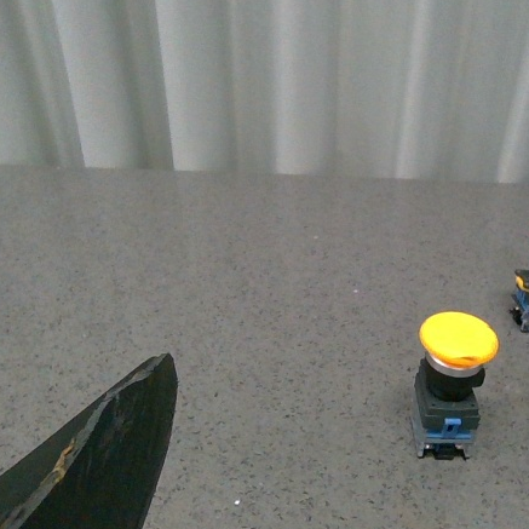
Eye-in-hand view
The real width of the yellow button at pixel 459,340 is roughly 3.7 cm.
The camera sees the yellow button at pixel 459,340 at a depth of 23.6 cm.
